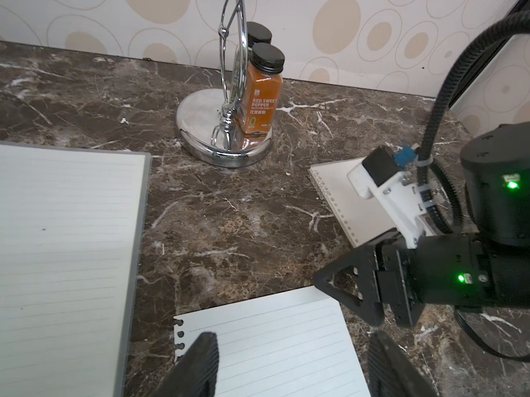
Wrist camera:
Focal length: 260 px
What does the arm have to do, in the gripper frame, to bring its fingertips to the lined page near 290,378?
0.001 metres to the left / 0.167 metres down / 0.088 metres forward.
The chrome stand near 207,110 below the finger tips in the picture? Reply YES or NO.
NO.
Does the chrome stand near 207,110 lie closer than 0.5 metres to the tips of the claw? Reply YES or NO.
YES.
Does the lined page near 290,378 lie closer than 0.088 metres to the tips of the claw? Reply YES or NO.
NO.
